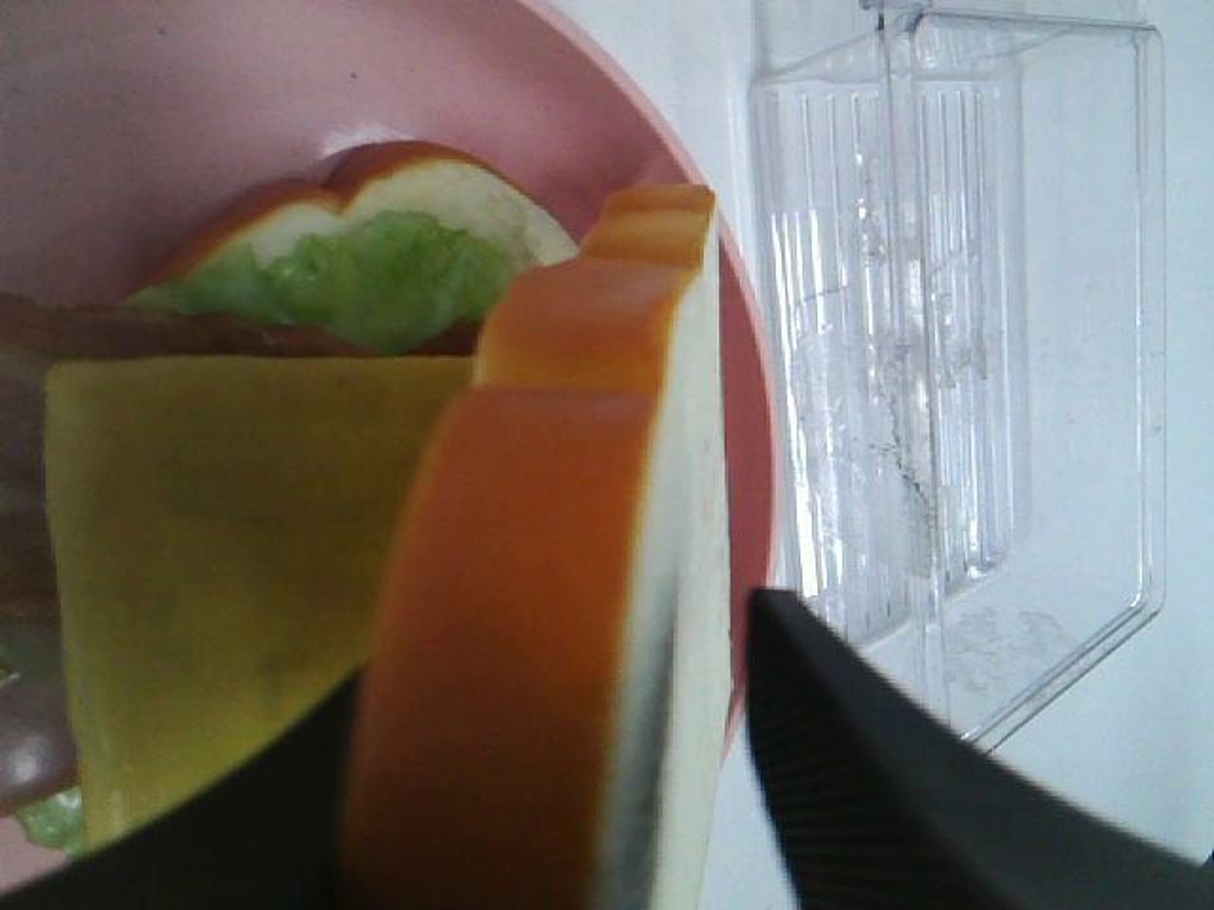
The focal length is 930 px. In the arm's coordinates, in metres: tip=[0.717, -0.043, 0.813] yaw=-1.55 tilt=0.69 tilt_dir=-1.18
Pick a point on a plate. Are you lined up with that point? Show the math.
Plate: pixel (148, 109)
Where the gripper would land, going straight down: (351, 533)
Offset right in the picture ≈ -0.032 m
Offset up in the picture ≈ 0.074 m
Picture right, in the arm's axes = (cos(yaw), sin(yaw)) = (cos(-1.55), sin(-1.55)) = (0.021, -1.000)
Picture up, in the arm's axes = (-sin(yaw), cos(yaw)) = (1.000, 0.021)
Move = offset right · picture right + offset up · picture up = -0.032 · (0.021, -1.000) + 0.074 · (1.000, 0.021) = (0.073, 0.034) m
New position = tip + move = (0.717, -0.043) + (0.073, 0.034) = (0.790, -0.009) m
Length of the move = √(0.073² + 0.034²) = 0.081 m
Lined up (within 0.02 m)? 0.081 ≥ 0.02, so no
